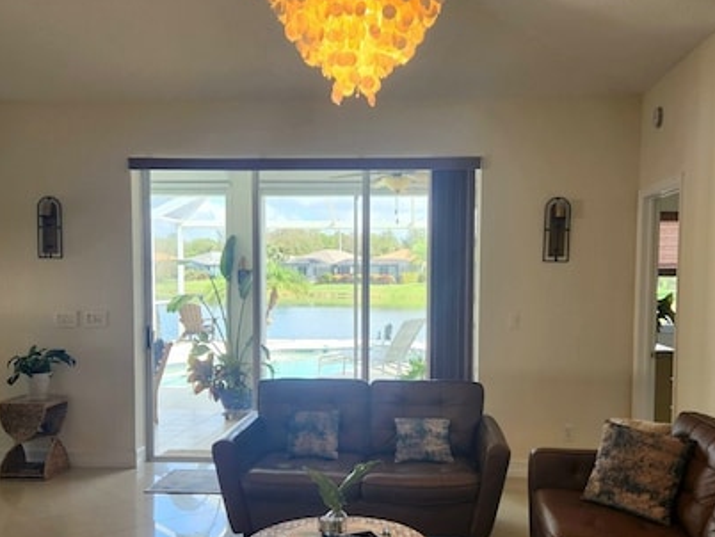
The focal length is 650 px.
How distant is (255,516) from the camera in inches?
135

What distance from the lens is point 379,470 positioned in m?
3.47

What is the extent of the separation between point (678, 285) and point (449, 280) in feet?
5.76

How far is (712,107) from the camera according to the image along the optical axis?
139 inches

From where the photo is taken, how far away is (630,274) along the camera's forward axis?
183 inches

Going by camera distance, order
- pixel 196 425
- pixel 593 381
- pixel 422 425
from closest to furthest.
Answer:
pixel 422 425
pixel 593 381
pixel 196 425

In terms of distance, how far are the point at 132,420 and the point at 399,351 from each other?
2153 mm

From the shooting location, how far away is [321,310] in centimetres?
531

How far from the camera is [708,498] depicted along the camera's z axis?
8.53ft

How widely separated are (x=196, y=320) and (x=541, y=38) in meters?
3.40

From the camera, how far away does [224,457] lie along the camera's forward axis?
11.2 ft

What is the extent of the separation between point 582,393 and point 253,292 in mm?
2712

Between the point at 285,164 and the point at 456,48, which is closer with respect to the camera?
the point at 456,48

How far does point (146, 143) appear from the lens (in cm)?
504

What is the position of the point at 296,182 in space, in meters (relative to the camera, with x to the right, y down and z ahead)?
(-0.49, -0.68, 5.32)

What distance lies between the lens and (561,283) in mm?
4716

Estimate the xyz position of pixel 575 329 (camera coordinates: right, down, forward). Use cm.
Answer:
(160, 45, 469)

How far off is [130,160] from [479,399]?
3.14 meters

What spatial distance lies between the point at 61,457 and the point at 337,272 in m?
2.53

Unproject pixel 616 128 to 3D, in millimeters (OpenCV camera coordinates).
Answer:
(1866, -997, 4699)

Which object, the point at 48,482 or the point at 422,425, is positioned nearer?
the point at 422,425

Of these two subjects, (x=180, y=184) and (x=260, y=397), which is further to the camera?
(x=180, y=184)

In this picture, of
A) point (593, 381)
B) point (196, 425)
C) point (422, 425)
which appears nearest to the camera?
point (422, 425)
